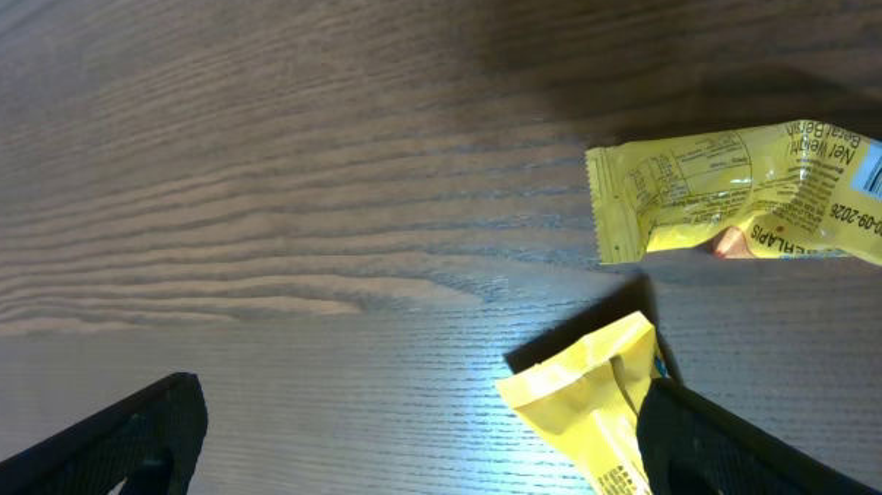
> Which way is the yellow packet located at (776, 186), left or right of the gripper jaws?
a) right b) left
a) right
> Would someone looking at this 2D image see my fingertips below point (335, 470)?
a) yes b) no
b) no
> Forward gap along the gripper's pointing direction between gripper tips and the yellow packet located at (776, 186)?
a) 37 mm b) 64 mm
b) 64 mm
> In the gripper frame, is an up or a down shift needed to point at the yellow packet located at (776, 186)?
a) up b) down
a) up
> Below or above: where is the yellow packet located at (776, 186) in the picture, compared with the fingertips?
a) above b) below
a) above
